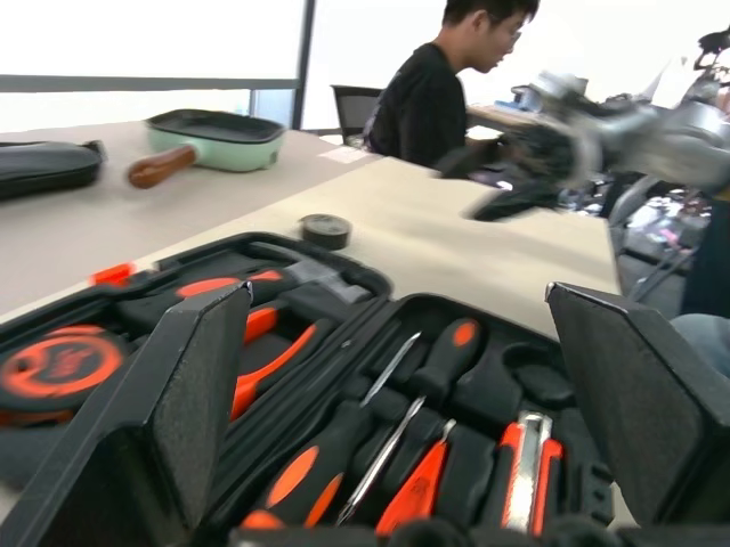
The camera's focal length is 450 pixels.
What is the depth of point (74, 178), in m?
0.453
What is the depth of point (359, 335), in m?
0.274
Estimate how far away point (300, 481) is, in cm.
17.8
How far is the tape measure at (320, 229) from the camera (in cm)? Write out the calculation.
Real span ≈ 4.8 cm
Edges: (301, 225), (349, 237)
Apparent span = √((349 − 301)² + (237 − 225)²) = 49 px
Depth = focal length × real span ÷ apparent span = 450 × 4.8 ÷ 49 = 44.1 cm
